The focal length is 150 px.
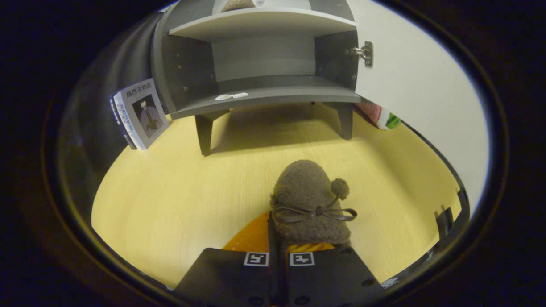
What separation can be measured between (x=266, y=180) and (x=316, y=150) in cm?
13.2

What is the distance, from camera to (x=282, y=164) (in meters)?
0.27

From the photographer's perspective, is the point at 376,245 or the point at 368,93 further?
the point at 368,93

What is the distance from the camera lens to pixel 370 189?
199mm

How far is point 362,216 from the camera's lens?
163mm

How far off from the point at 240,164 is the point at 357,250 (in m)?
0.26

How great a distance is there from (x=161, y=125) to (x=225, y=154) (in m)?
0.38

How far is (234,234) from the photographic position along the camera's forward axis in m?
0.16

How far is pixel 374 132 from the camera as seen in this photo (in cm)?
34.5

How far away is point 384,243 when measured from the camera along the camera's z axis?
0.12 meters

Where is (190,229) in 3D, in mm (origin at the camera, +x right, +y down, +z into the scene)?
(-126, 128, 164)

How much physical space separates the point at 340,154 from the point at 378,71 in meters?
0.20

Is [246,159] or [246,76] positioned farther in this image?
[246,76]

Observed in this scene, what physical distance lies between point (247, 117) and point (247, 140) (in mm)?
150

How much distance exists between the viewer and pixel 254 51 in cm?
37.8

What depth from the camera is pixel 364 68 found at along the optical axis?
0.576 ft

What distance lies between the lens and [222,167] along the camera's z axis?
0.897ft

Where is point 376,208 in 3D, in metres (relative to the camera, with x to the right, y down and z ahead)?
(0.159, 0.096, 0.168)

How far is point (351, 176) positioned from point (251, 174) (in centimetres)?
17.8

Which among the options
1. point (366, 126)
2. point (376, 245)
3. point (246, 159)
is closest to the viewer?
point (376, 245)

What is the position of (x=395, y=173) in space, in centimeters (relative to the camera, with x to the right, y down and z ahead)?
(24.9, 4.4, 21.7)

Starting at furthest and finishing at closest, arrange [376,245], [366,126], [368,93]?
[366,126] > [368,93] > [376,245]

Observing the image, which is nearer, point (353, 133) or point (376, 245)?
point (376, 245)
